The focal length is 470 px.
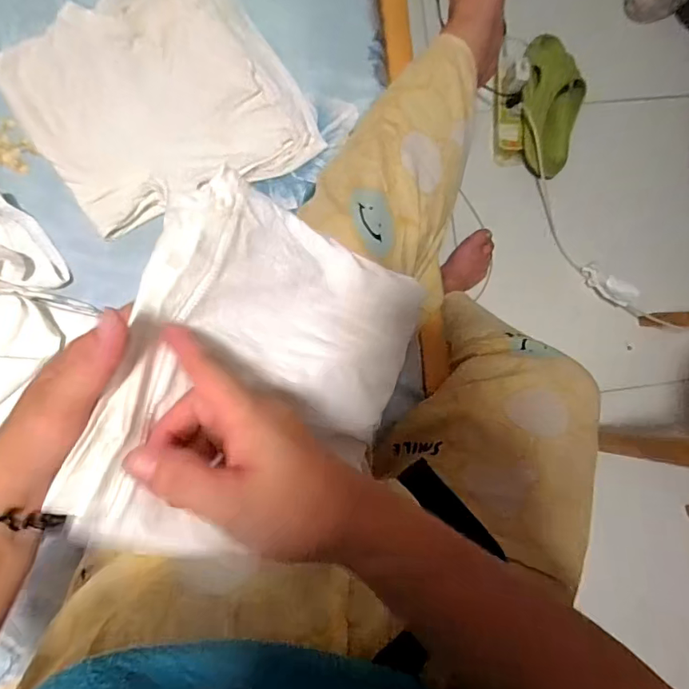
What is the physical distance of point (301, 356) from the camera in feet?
1.06

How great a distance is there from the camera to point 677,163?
3.492 feet

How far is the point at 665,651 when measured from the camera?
3.279 feet

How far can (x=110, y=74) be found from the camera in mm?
516

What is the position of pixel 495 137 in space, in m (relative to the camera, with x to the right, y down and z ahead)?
(0.297, -0.406, 0.930)

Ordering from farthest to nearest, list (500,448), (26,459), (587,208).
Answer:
(587,208) > (500,448) > (26,459)

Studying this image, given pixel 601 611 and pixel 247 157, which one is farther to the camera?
pixel 601 611

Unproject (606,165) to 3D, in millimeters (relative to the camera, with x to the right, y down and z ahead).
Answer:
(681, -465, 1232)

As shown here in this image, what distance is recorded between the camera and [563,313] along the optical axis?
94.1 centimetres

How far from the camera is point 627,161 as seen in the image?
46.48 inches

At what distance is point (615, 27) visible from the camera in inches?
43.76

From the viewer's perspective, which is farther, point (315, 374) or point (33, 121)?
point (33, 121)

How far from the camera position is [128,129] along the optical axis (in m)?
0.52

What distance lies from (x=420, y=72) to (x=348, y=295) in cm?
32.5

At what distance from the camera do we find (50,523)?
0.852 ft

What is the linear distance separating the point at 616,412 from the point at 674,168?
1.930ft

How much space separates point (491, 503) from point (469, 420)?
0.09 metres

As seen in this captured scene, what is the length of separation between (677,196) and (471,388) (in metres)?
0.92

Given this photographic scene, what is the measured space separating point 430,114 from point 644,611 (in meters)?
1.15

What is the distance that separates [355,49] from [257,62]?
11.7 centimetres

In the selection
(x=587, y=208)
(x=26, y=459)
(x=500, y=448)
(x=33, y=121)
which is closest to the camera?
(x=26, y=459)

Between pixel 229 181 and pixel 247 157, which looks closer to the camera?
pixel 229 181

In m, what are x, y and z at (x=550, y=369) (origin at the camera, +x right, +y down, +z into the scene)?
(0.220, 0.027, 0.506)
